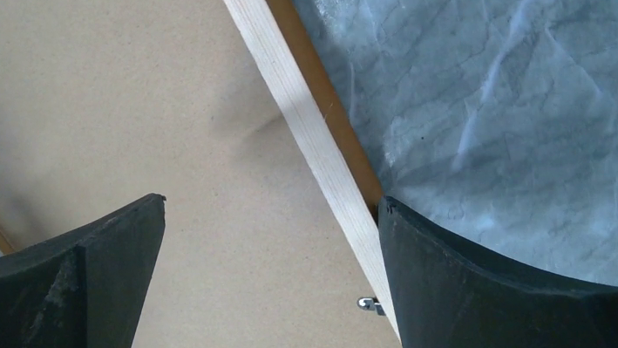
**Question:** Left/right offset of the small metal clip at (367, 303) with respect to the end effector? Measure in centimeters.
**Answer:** 4.7 cm to the right.

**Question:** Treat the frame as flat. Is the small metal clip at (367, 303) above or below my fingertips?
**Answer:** Below.

